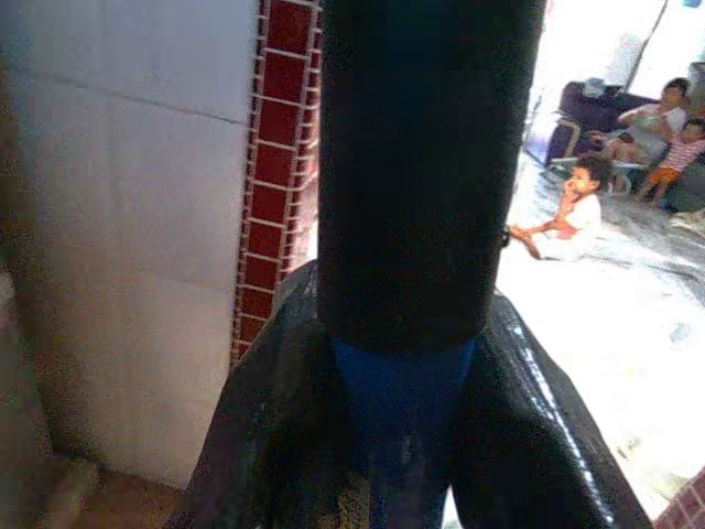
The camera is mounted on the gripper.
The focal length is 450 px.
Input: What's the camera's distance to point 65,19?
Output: I'd estimate 47.4 cm.
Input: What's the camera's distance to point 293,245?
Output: I'd estimate 54.1 cm.
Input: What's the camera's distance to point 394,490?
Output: I'd estimate 6.8 cm.
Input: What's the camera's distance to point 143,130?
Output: I'd estimate 51.4 cm.
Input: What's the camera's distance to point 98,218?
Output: I'd estimate 58.4 cm.
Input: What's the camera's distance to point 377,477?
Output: I'd estimate 6.7 cm.
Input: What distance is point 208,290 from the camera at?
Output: That's 59.2 cm.
